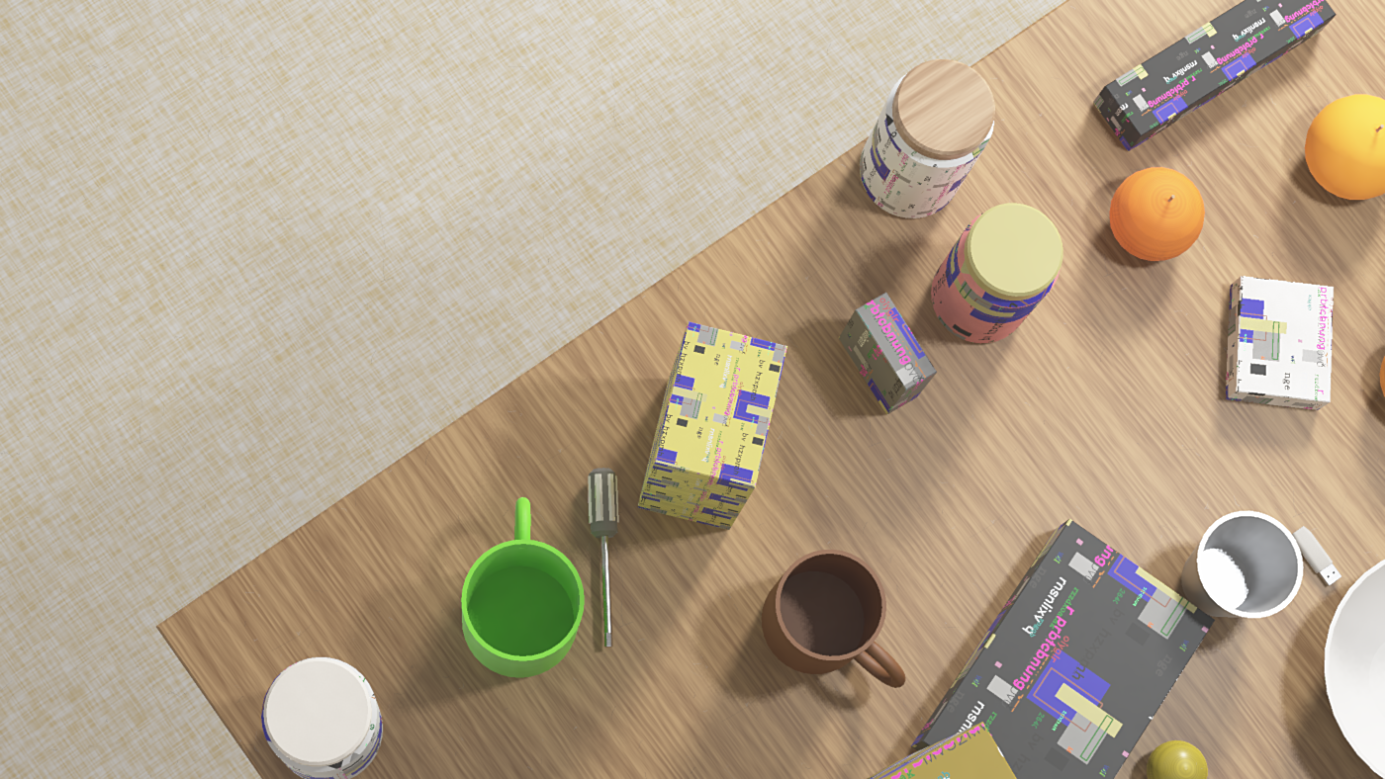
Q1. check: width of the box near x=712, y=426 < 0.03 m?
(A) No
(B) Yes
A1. (A) No

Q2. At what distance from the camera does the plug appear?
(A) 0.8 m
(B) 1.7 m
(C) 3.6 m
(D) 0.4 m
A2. (B) 1.7 m

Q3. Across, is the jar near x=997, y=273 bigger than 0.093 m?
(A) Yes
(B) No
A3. (B) No

